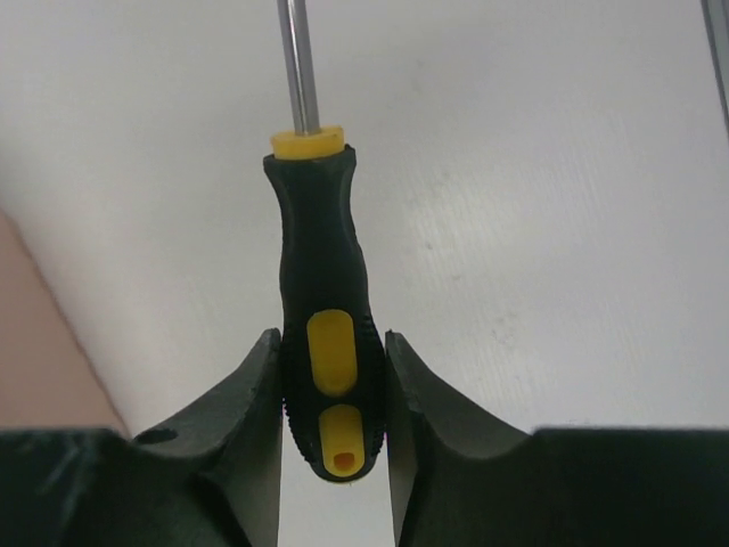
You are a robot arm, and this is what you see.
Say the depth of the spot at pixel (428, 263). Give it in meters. Around 0.365 m
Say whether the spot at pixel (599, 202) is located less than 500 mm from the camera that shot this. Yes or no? Yes
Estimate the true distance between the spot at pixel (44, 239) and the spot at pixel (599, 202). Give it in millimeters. Around 415 mm
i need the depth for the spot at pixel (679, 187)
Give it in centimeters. Around 35.1 cm
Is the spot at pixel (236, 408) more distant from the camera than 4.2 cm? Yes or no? Yes
